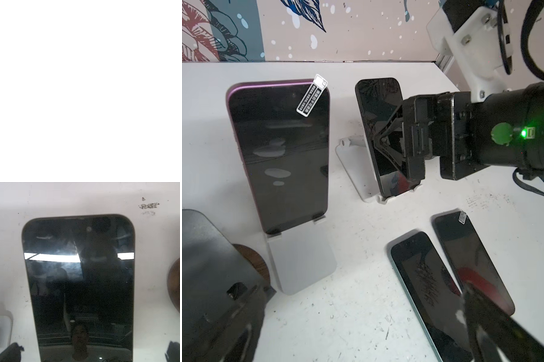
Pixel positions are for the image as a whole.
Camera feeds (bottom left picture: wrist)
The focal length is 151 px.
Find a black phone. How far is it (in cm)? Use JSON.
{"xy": [79, 283], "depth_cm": 10.0}
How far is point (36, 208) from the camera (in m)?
0.25
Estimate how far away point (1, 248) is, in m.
0.24
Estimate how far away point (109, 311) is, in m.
0.10
